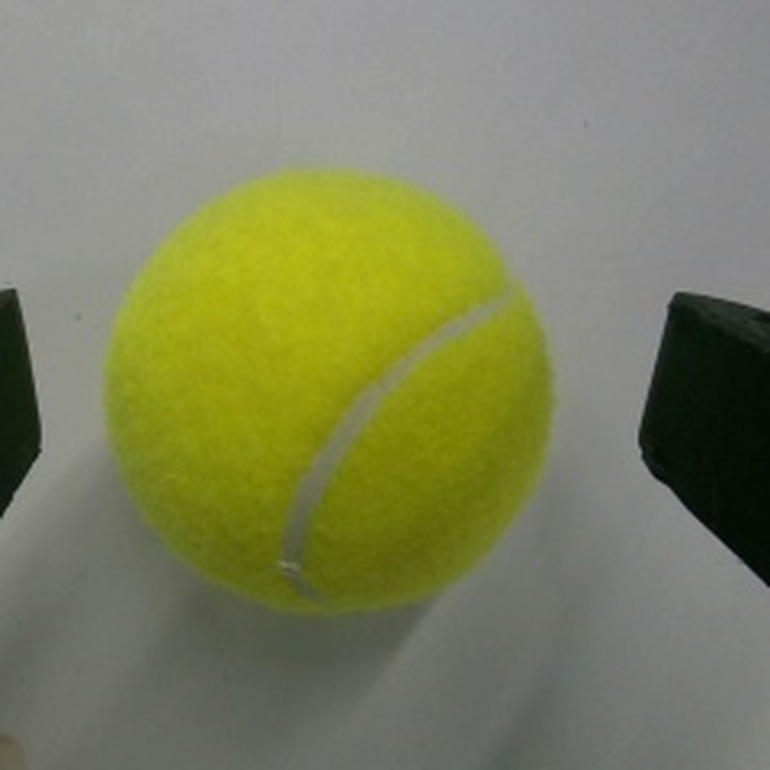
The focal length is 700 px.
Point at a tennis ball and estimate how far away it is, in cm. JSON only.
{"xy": [332, 367], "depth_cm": 7.8}
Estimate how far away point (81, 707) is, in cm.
12.1
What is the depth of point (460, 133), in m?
0.164
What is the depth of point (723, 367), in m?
0.080
